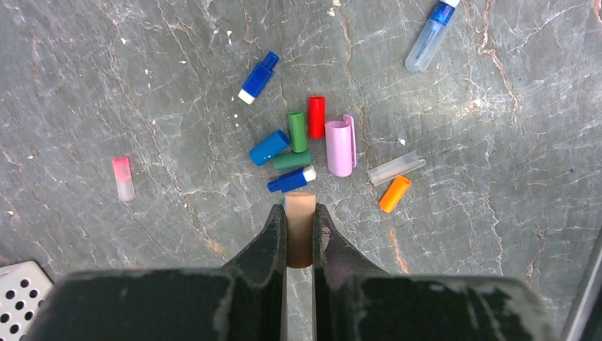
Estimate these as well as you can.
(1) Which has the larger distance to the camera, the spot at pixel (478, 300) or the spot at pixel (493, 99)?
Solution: The spot at pixel (493, 99)
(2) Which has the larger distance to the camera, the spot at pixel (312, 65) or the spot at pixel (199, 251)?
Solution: The spot at pixel (199, 251)
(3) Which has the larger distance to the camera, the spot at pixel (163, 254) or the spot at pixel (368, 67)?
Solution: The spot at pixel (163, 254)
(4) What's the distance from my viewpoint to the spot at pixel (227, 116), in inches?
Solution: Roughly 9.7 inches
